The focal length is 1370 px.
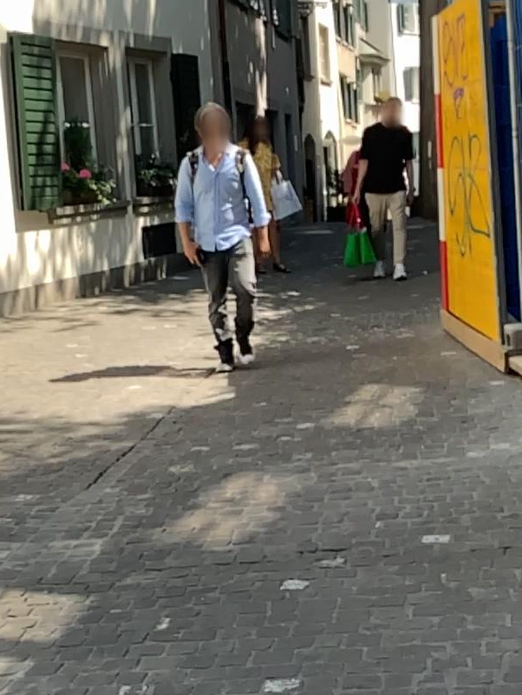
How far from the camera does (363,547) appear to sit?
15.5ft

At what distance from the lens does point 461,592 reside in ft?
13.6

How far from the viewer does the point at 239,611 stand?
164 inches

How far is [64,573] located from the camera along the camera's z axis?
478 centimetres
